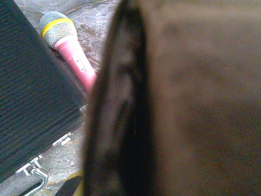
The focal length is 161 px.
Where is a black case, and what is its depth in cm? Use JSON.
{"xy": [32, 81], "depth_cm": 18.9}
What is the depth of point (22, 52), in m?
0.194
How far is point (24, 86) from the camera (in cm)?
18.6
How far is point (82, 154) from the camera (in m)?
0.245
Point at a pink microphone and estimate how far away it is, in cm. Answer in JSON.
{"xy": [75, 61], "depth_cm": 23.9}
